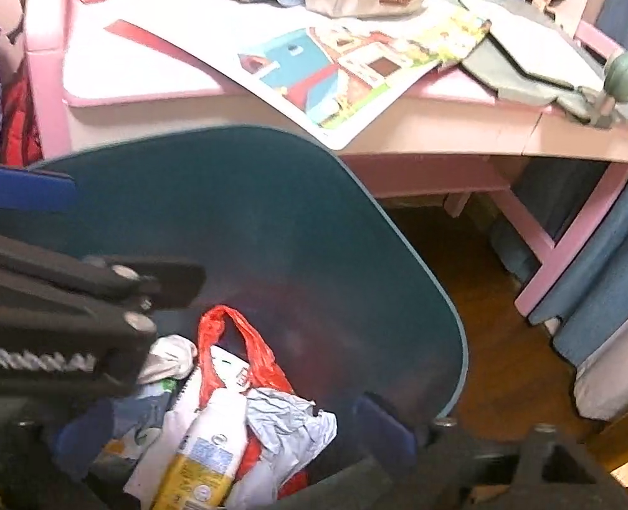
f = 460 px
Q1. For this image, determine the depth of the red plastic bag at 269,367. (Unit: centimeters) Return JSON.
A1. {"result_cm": 40}

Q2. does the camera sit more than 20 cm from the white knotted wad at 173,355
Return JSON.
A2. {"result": true}

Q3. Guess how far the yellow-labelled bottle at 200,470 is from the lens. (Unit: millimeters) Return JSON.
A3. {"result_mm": 318}

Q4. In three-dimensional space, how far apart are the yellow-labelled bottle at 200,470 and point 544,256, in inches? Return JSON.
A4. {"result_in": 46}

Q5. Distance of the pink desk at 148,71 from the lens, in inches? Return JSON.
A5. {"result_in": 13}

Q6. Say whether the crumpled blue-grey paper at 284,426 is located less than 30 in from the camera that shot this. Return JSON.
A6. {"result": true}

